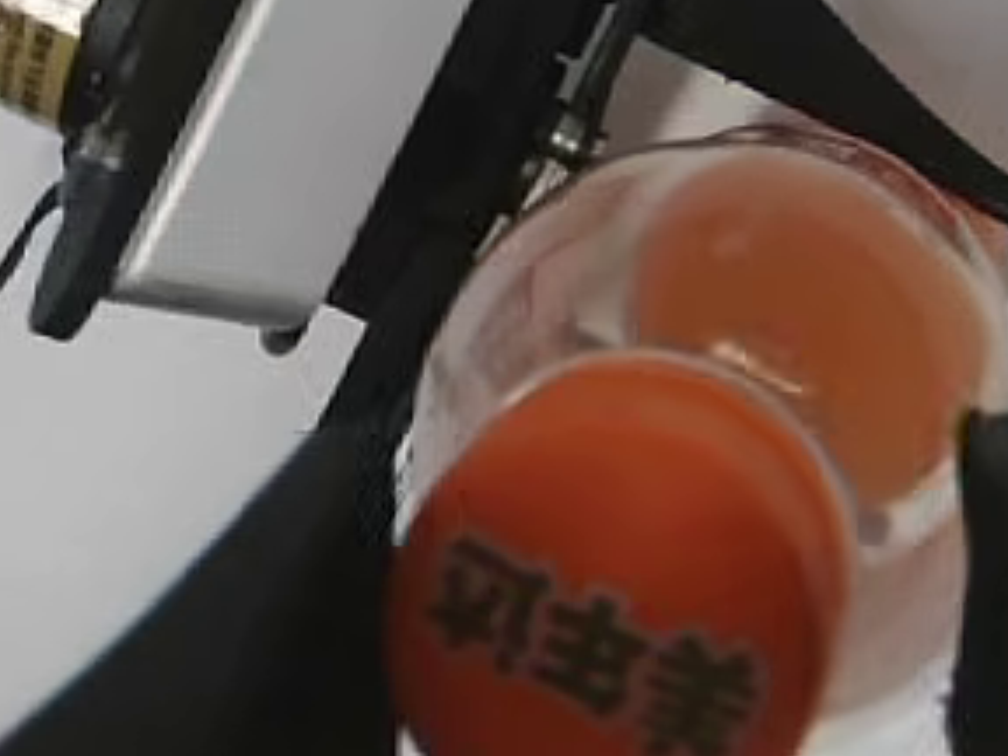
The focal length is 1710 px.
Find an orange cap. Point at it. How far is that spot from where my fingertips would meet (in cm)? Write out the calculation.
Where the fingertips would meet: at (680, 560), depth ≈ 12.1 cm
Orange cap: at (614, 600), depth ≈ 11.0 cm
Forward = object depth − fingertip depth = 11.0 − 12.1 = -1.1 cm
Right of the fingertips ≈ -0.4 cm
Down from the fingertips ≈ 0.0 cm
Distance = √(forward² + right² + down²) = √((-1.1)² + (-0.4)² + 0.0²) = 1.2 cm
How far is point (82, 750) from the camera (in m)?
0.080
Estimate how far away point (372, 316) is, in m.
0.269
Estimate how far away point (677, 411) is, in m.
0.114
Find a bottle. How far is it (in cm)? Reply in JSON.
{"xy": [701, 379], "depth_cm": 12.0}
